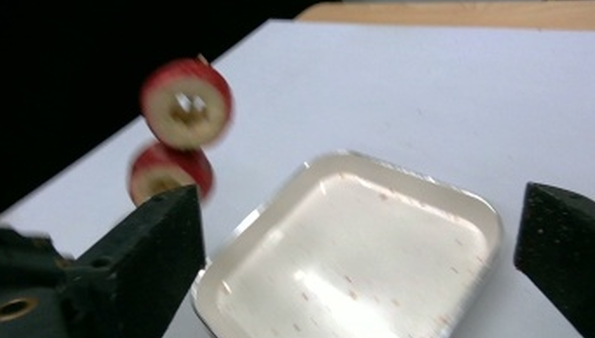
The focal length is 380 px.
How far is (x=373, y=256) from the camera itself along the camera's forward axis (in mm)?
224

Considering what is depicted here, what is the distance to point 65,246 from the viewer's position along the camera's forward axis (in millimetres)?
370

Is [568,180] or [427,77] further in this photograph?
[427,77]

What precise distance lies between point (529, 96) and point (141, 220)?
0.288 meters

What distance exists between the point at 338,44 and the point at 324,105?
129mm

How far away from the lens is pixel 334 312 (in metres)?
0.209

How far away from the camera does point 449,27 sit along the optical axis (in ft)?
1.281

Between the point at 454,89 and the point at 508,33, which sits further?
the point at 508,33

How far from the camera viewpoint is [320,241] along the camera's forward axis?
0.817 ft

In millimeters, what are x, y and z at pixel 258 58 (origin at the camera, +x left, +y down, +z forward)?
(53, -152, 528)

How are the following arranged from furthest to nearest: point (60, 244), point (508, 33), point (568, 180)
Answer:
point (60, 244)
point (508, 33)
point (568, 180)

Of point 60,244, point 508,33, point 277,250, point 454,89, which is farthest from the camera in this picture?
point 60,244

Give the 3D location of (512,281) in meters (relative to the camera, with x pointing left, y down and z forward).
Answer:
(-0.110, 0.058, 0.185)

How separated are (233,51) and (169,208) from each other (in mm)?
536

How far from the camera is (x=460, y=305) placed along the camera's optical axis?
172 mm

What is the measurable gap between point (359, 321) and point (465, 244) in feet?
0.240

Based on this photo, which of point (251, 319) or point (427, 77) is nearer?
point (251, 319)

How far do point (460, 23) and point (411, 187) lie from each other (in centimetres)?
26.9

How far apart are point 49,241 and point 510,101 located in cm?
30.7

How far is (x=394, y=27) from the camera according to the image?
0.439 meters

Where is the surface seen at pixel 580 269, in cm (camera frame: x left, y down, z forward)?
(-5.7, 2.0, 7.2)

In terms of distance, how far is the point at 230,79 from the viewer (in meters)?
0.512

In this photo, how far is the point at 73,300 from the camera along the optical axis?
0.215 feet
